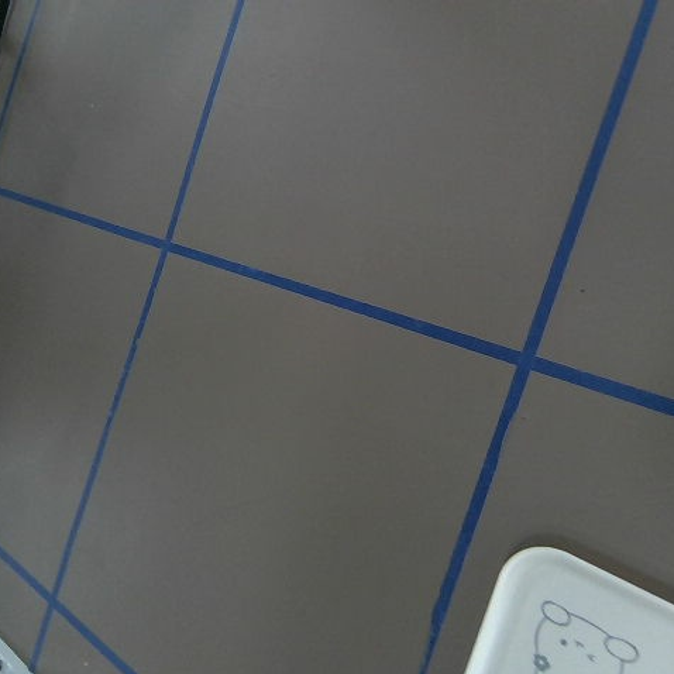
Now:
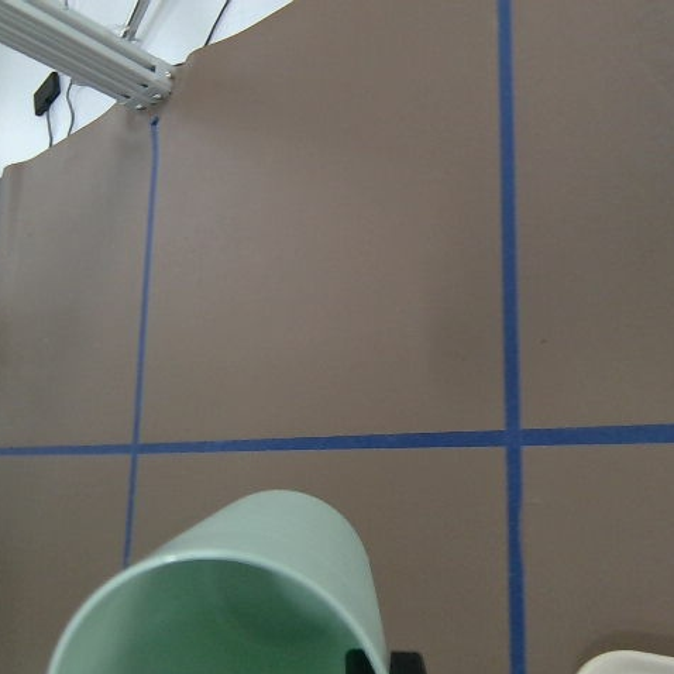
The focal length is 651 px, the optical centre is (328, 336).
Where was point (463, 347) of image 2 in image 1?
[512, 269]
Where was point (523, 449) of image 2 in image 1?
[532, 373]
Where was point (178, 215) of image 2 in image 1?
[269, 28]
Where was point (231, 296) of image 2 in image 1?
[303, 136]
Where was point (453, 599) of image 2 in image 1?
[427, 468]
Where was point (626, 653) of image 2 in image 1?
[557, 551]
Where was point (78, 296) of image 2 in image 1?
[137, 72]
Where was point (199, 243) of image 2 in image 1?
[284, 68]
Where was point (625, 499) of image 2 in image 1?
[600, 440]
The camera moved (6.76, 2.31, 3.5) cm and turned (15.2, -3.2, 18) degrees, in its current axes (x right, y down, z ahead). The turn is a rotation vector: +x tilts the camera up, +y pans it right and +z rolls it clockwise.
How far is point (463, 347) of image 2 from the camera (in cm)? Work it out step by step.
Match in image 1: (512, 269)
Lens distortion: small
Without the rotation = (512, 269) rotated by (-15.2, 3.2, -18) degrees = (548, 380)
Shift in x = 548 − 463 = 85 px
Pixels from centre = 548 − 328 = 220 px
Depth = (focal length × move right − pixels from centre × move ahead) / shift = (651 × 6.76 − 220 × 3.5) / 85 = (4400.76 − 770) / 85 = 3630.76 / 85 = 42.7 cm
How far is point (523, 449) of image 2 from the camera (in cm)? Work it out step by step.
Match in image 1: (532, 373)
Lens distortion: small
Without the rotation = (532, 373) rotated by (-15.2, 3.2, -18) degrees = (611, 476)
Shift in x = 611 − 523 = 88 px
Pixels from centre = 611 − 328 = 283 px
Depth = (focal length × move right − pixels from centre × move ahead) / shift = (651 × 6.76 − 283 × 3.5) / 88 = (4400.76 − 990.5) / 88 = 3410.26 / 88 = 38.8 cm
